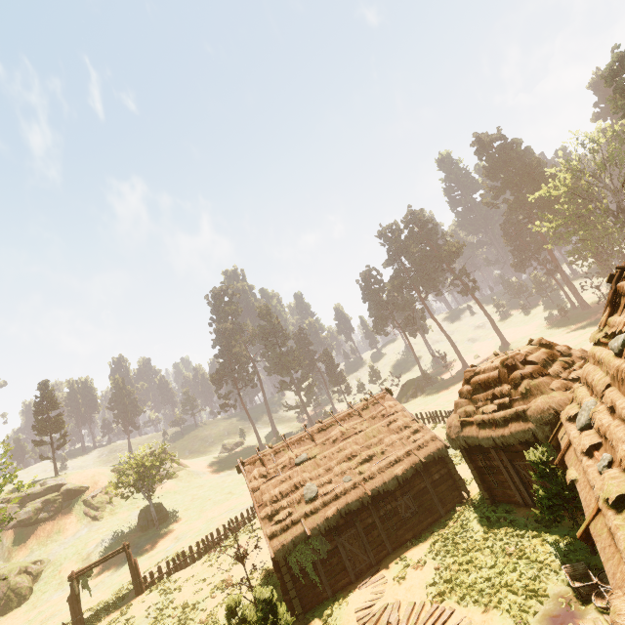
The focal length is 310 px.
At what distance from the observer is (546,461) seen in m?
11.1

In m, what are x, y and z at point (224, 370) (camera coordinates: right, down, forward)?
(-19.39, 12.75, 68.56)

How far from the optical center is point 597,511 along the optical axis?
6.80 meters

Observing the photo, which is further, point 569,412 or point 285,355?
point 285,355

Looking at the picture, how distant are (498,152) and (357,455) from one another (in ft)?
232

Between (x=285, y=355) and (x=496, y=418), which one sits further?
(x=285, y=355)

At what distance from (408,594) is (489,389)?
992 centimetres

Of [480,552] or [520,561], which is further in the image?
[480,552]

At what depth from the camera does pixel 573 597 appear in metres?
9.52

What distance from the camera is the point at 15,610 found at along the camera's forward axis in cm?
3189

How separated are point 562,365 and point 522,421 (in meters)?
3.59

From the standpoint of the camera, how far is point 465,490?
19.8 metres

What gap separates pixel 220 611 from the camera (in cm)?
1962

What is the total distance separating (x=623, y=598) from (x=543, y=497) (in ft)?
23.3

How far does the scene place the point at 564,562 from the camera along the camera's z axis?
10.8m

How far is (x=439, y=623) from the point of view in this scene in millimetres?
11328

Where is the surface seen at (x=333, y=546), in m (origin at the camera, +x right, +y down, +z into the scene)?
(1.17, 13.02, 17.39)

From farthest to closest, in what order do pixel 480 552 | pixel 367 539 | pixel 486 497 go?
pixel 367 539 > pixel 486 497 > pixel 480 552

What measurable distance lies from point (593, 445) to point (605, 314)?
17.5ft

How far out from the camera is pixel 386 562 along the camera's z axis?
677 inches

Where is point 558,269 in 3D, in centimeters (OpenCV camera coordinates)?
(5008, -886, 6372)

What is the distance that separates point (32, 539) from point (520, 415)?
59.5 meters

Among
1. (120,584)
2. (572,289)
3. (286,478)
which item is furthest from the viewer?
(572,289)
